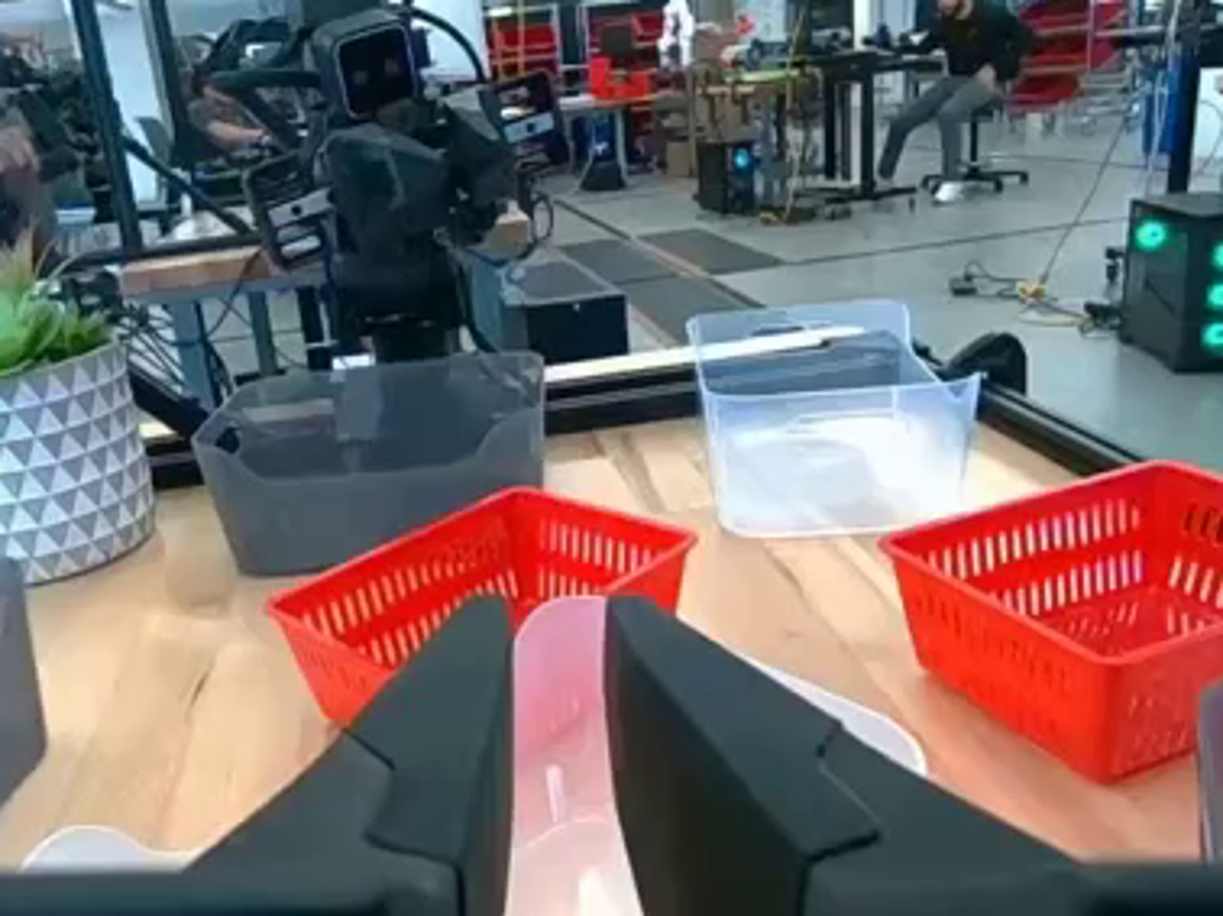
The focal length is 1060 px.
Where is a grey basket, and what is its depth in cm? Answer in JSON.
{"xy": [341, 454], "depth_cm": 60.4}
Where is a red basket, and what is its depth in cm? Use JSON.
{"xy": [1156, 580], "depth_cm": 46.3}
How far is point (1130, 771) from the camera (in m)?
0.36
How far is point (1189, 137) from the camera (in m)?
3.48
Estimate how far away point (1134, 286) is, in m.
3.37
